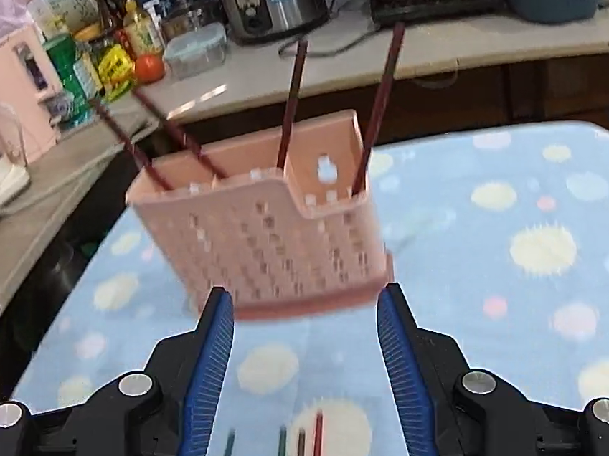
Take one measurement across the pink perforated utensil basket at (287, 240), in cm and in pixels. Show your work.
Actual size ≈ 15.7 cm
Opposite edges: (236, 138), (279, 317)
Apparent size = sqrt((279 - 236)^2 + (317 - 138)^2) = 184 px
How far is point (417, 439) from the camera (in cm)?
7.3
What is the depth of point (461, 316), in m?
0.323
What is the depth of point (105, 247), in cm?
56.3
